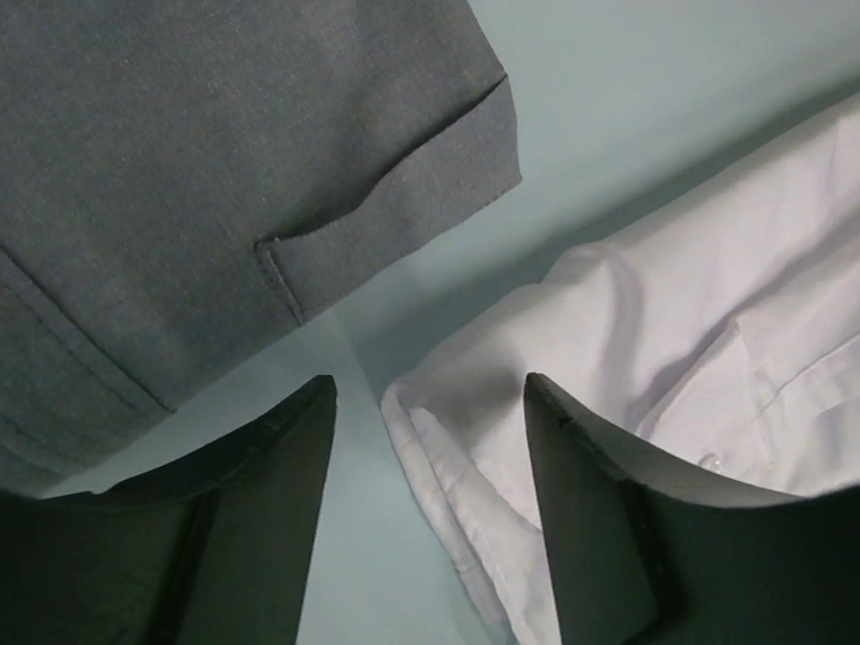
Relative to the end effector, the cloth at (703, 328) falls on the right.
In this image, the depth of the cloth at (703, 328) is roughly 20.1 centimetres.
